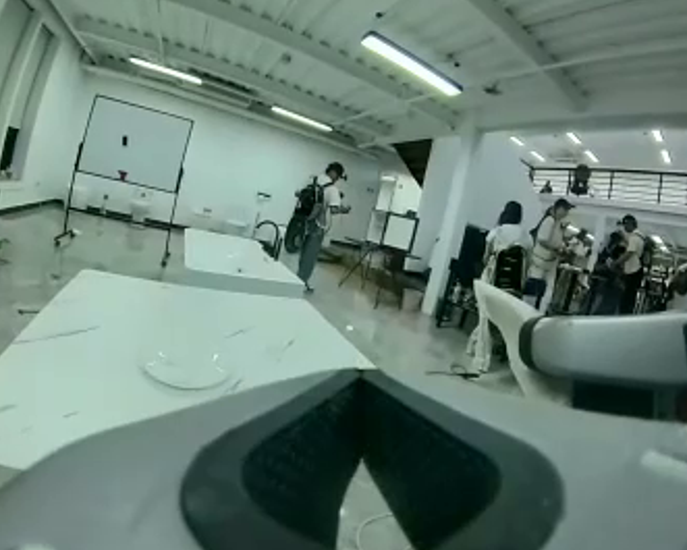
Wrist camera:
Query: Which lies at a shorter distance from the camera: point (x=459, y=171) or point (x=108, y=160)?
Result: point (x=108, y=160)
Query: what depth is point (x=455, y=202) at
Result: approximately 401 cm
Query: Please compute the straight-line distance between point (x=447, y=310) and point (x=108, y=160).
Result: approximately 458 cm
